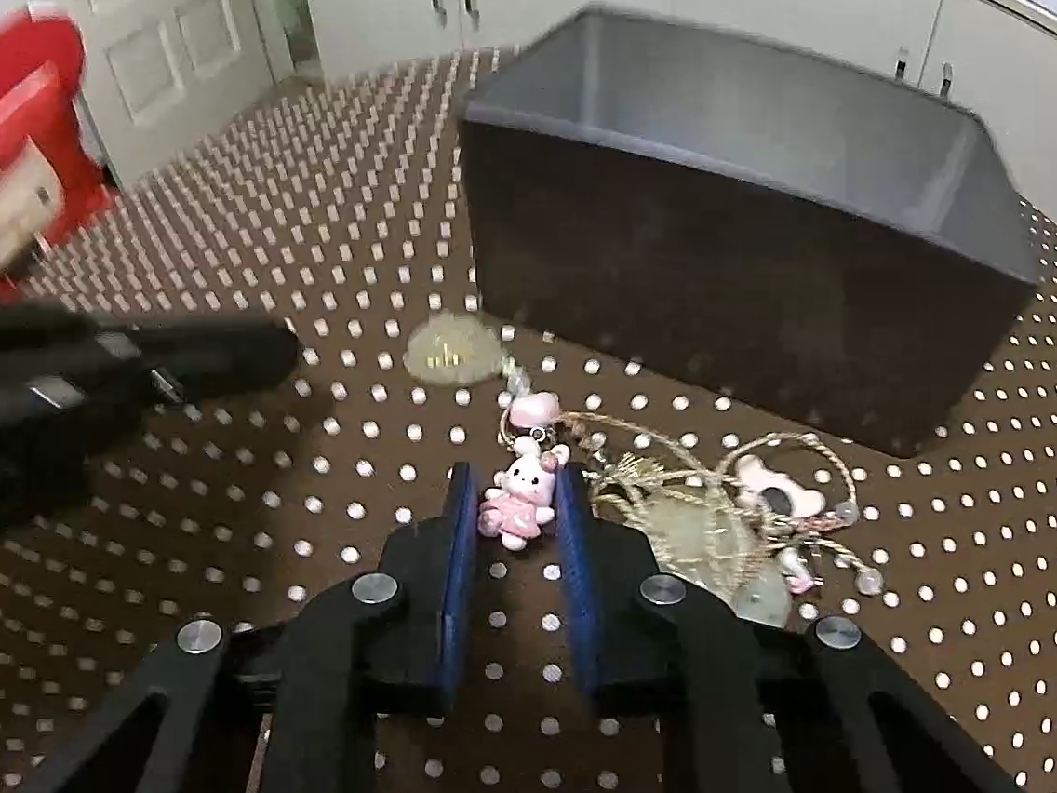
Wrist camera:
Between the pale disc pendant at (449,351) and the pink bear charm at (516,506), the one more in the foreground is the pink bear charm.
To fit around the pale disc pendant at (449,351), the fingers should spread 0.028 m.
